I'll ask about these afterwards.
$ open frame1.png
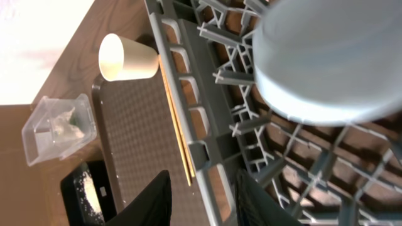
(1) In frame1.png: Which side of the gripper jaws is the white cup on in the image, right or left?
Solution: left
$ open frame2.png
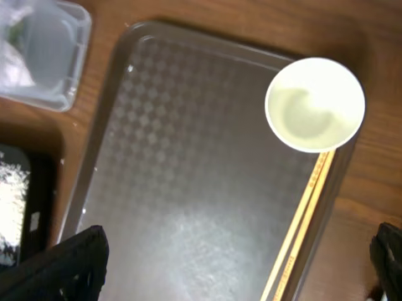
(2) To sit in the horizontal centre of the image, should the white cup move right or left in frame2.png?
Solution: left
